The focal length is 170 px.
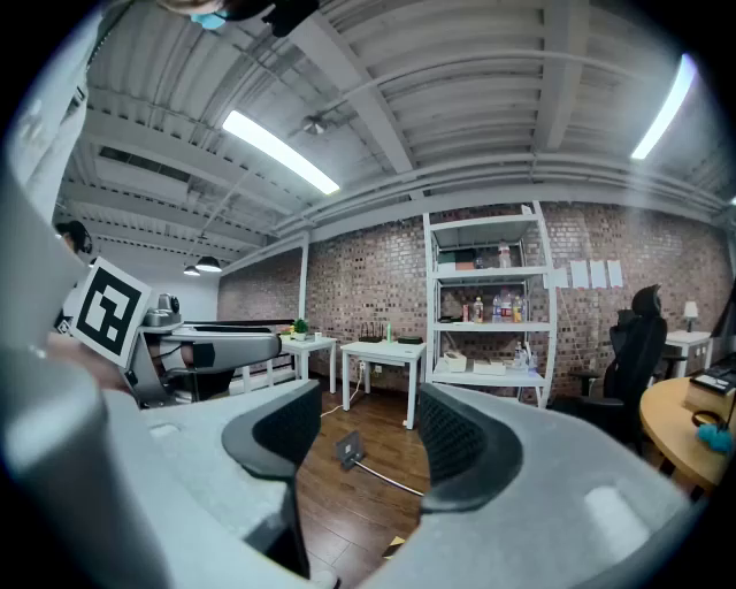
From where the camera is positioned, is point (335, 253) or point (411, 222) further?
point (335, 253)

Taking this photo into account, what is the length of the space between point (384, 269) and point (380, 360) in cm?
113.0

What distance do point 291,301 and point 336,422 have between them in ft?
7.426

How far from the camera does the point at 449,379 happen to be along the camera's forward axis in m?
1.229

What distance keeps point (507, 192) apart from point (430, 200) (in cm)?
94.2

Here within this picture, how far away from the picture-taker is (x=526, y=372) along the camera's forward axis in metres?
1.093

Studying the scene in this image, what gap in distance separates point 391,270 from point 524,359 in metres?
1.689

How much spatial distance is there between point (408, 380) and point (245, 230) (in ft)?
14.092

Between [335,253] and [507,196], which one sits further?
[335,253]

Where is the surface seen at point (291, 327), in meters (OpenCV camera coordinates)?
(-0.959, 0.395, 2.009)

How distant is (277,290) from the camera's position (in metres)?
3.335

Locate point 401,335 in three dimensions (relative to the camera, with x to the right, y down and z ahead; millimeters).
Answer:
(386, 490, 2069)

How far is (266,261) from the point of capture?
3651 millimetres

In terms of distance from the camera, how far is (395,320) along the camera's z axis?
2119 mm

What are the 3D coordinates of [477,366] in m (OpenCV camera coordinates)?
(0.868, 0.576, 1.222)

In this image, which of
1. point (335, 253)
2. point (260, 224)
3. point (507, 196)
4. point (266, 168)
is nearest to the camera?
point (507, 196)

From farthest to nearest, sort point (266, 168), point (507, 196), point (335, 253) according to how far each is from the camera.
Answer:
point (335, 253) → point (266, 168) → point (507, 196)

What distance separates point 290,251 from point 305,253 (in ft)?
2.164

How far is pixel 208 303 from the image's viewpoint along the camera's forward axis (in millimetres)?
4940

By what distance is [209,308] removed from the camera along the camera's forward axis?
498.1 cm

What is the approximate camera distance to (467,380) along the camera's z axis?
3.814ft

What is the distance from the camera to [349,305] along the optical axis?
2449 mm

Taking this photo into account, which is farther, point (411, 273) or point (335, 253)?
point (335, 253)
